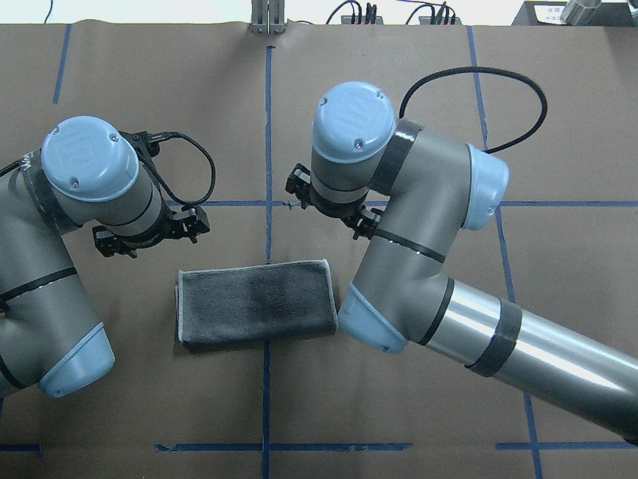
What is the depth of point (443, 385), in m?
0.791
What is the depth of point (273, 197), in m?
0.899
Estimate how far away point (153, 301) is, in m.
0.832
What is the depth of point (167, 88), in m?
0.982
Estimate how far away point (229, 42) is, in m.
1.025
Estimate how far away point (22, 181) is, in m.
0.472
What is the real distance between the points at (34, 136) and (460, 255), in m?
0.784
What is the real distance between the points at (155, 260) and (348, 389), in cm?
37.6
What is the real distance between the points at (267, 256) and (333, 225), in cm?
12.7
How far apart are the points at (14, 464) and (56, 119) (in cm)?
59.3
